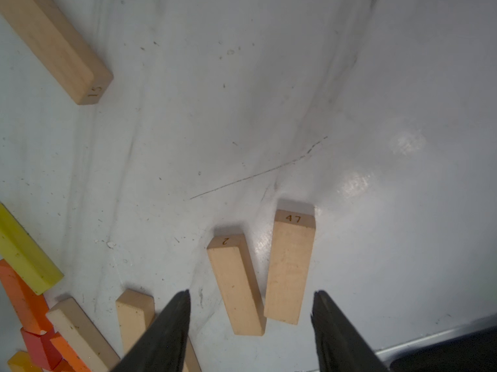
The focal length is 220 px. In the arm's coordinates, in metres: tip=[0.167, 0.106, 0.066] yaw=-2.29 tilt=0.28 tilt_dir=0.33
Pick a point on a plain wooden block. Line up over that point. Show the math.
Plain wooden block: at (69, 319)
Spot straight below the gripper: (270, 242)
Gap right in the image ≈ -0.201 m
Gap up in the image ≈ -0.121 m
Image right, in the arm's axes = (cos(yaw), sin(yaw)) = (cos(-2.29), sin(-2.29)) = (-0.659, -0.752)
Image up, in the arm's axes = (-sin(yaw), cos(yaw)) = (0.752, -0.659)
Move = gap right × image right + gap up × image up = -0.201 × (-0.659, -0.752) + (-0.121) × (0.752, -0.659) = (0.041, 0.231) m
Target = tip + move = (0.167, 0.106) + (0.041, 0.231) = (0.208, 0.337) m
Distance to move = √(0.041² + 0.231²) = 0.235 m
Lined up to begin with (within 0.02 m)? 0.235 ≥ 0.02, so no
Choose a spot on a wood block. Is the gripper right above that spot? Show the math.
Wood block: at (228, 250)
Spot straight below the gripper: (270, 242)
Gap right in the image ≈ -0.027 m
Gap up in the image ≈ -0.010 m
Image right, in the arm's axes = (cos(yaw), sin(yaw)) = (cos(-2.29), sin(-2.29)) = (-0.659, -0.752)
Image up, in the arm's axes = (-sin(yaw), cos(yaw)) = (0.752, -0.659)
Move = gap right × image right + gap up × image up = -0.027 × (-0.659, -0.752) + (-0.010) × (0.752, -0.659) = (0.010, 0.027) m
Target = tip + move = (0.167, 0.106) + (0.010, 0.027) = (0.177, 0.133) m
Distance to move = √(0.010² + 0.027²) = 0.029 m
Lined up (within 0.02 m)? 0.029 ≥ 0.02, so no
